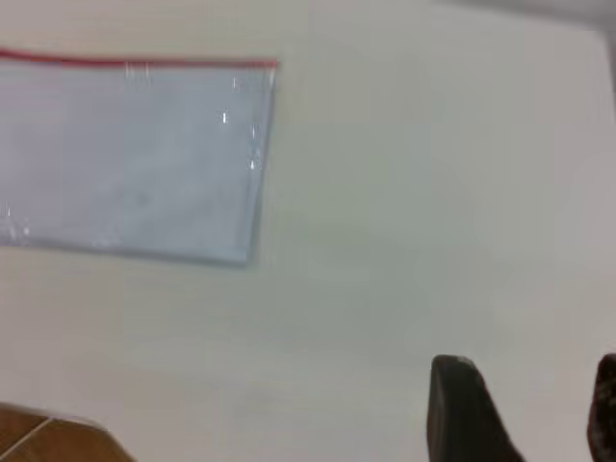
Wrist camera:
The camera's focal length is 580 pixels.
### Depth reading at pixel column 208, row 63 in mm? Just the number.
644

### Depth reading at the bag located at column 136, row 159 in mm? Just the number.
576

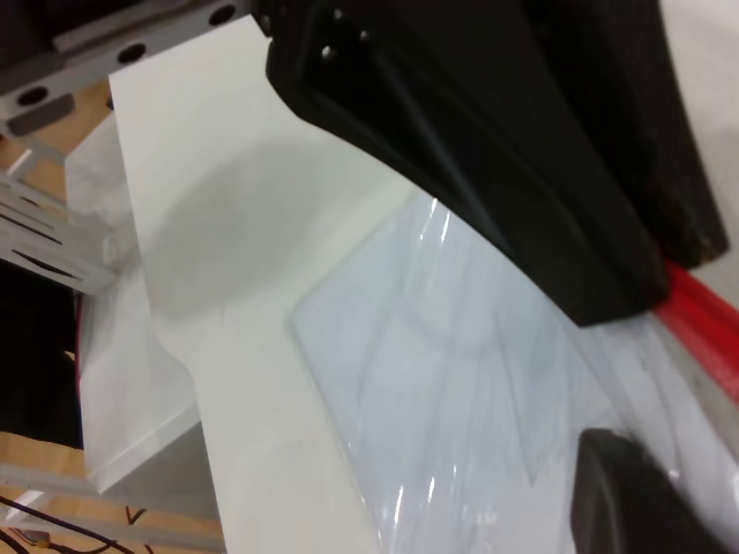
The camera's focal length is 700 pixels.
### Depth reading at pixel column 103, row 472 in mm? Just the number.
1056

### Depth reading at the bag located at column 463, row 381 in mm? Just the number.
331

